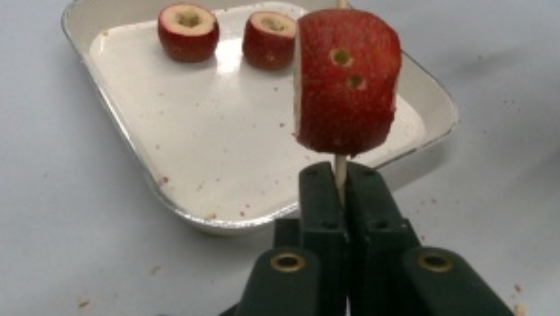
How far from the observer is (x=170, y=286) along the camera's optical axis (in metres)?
0.14

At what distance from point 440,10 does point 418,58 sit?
0.255ft

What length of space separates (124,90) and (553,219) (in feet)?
0.68

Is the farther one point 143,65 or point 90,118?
point 143,65

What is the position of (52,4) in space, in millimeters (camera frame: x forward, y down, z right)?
(223, -80, -120)

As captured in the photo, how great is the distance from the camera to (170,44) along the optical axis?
0.642ft

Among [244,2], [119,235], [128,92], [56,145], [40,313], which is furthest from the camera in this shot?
[244,2]

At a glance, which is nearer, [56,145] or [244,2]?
[56,145]

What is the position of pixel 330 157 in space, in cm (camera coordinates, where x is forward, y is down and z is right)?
(18.4, 0.0, 2.3)

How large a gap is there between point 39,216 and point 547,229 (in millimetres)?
210

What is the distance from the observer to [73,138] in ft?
0.56

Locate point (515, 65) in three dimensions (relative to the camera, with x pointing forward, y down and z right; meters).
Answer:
(0.277, -0.063, 0.160)

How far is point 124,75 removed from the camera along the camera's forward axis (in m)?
0.20

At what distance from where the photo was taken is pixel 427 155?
0.660 ft

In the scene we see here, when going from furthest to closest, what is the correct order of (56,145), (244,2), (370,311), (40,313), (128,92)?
(244,2) > (128,92) > (56,145) > (40,313) > (370,311)

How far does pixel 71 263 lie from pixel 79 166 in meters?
0.04

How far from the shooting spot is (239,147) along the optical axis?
17.7 centimetres

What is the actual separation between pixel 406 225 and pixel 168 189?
0.10 metres

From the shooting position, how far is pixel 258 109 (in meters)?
0.20

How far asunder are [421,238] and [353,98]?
0.11 metres

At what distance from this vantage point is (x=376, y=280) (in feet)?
0.24

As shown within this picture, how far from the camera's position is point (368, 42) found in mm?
80
